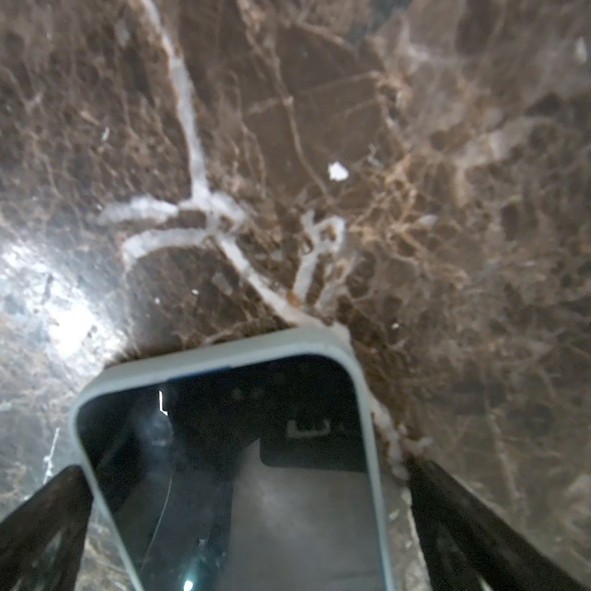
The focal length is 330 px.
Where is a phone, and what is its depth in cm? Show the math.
Location: (226, 461)
Opposite edges: (95, 495), (376, 454)
Apparent span = sqrt((376 - 95)^2 + (495 - 454)^2) = 284 px
Physical span ≈ 7.5 cm
Depth = focal length * physical span / apparent span = 330 * 7.5 / 284 = 8.7 cm
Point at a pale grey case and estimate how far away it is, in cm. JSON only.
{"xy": [216, 352], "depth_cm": 8.2}
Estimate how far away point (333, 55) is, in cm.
6.9
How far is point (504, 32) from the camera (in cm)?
6.6
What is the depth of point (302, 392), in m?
0.079
